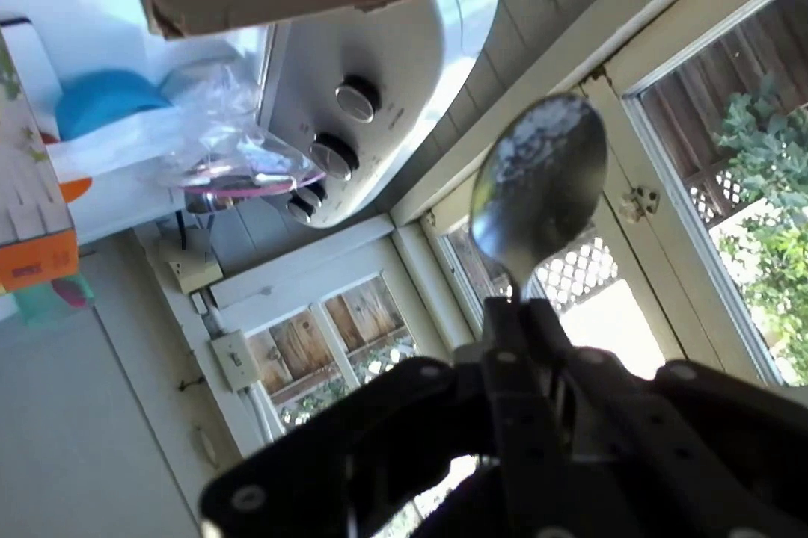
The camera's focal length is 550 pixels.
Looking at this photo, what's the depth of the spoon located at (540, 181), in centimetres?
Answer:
14.9
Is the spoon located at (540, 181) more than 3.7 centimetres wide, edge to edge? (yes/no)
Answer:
Yes
